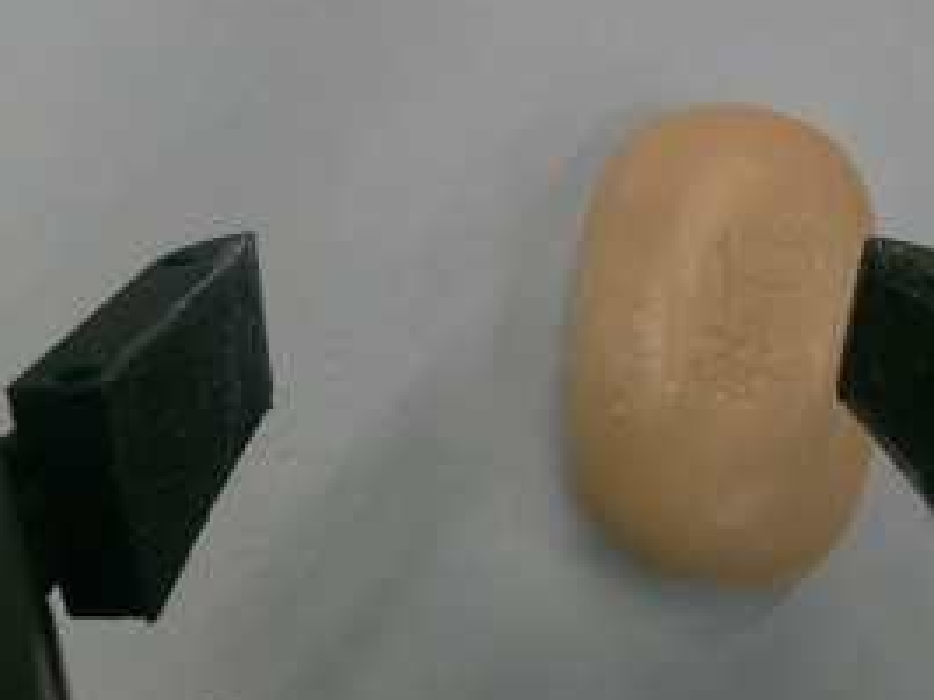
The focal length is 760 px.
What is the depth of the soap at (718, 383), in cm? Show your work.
Actual size: about 8.8 cm
Edge pixels: (718, 106), (718, 582)
Size in pixels = 582 - 106 = 476 px
Distance from the camera = focal length * actual size / size in pixels = 760 * 8.8 / 476 = 14.1 cm
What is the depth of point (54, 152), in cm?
17.2
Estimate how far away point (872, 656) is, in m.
0.148
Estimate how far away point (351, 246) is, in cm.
16.6
